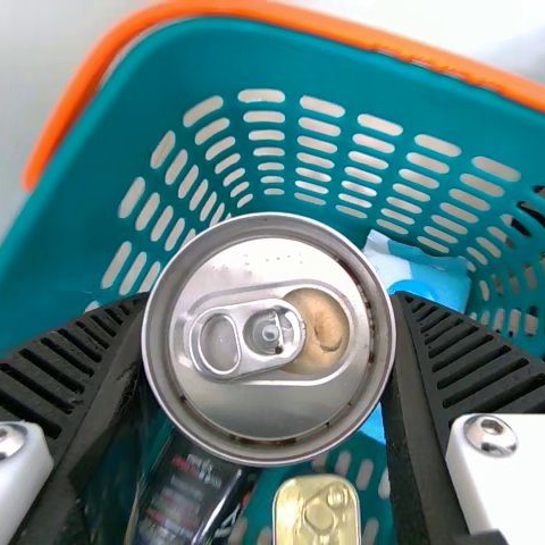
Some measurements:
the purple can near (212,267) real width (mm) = 57
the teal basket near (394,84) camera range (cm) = 21.6
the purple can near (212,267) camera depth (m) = 0.107
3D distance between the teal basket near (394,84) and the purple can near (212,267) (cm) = 15.5
